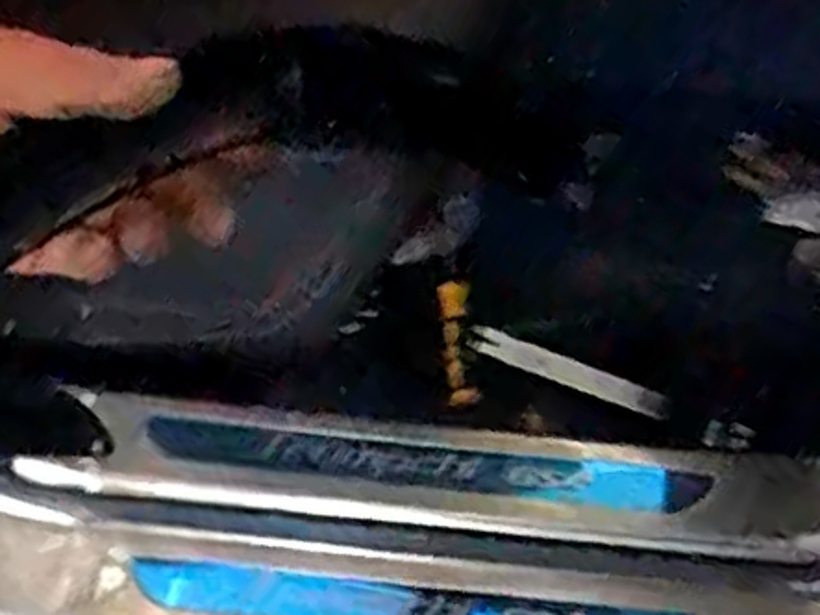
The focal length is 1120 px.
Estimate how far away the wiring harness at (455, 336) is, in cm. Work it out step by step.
Edge pixels: (450, 278), (463, 409)
Real size ≈ 11.2 cm
Size in the image = √((463 - 450)² + (409 - 278)²) = 132 px
Distance = focal length · real size / size in the image = 1120 · 11.2 / 132 = 95.0 cm
